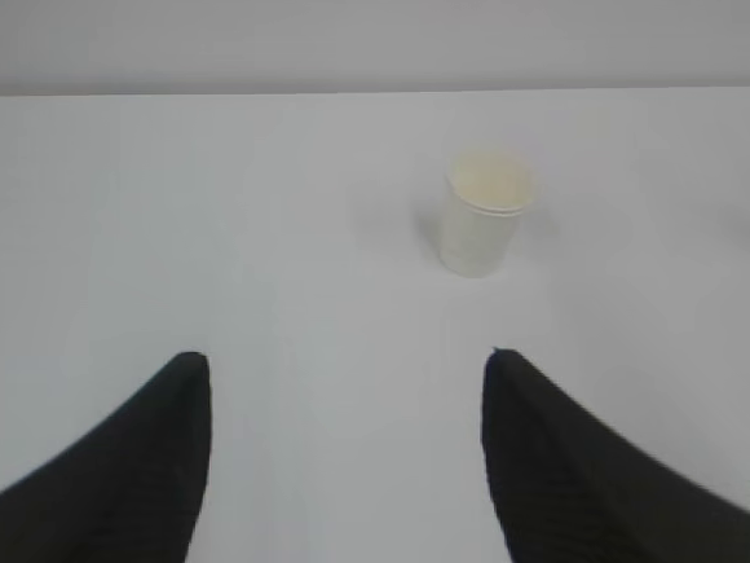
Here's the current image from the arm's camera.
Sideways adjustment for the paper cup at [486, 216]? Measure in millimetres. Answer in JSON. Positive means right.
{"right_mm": 110}

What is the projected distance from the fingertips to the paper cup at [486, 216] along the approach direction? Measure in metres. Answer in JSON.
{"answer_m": 0.354}

